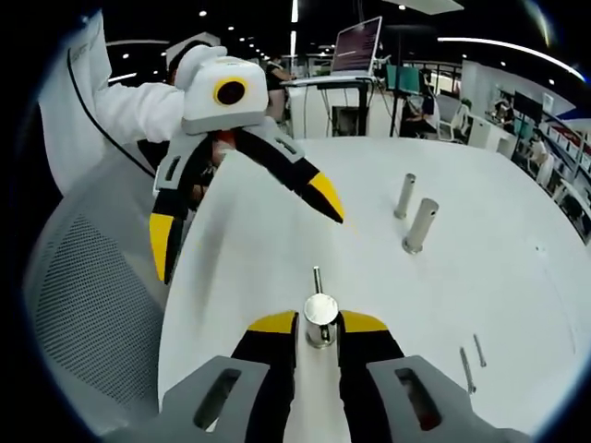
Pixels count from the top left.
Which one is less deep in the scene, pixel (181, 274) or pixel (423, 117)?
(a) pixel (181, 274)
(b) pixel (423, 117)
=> a
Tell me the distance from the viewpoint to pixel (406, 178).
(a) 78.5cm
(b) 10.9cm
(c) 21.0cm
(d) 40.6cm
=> c
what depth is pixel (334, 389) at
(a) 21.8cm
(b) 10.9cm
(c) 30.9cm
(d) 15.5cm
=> b
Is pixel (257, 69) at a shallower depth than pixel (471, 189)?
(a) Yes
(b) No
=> a
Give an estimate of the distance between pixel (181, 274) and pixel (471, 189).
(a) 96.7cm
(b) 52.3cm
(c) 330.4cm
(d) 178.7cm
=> b
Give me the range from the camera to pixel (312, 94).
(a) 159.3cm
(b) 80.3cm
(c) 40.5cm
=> a
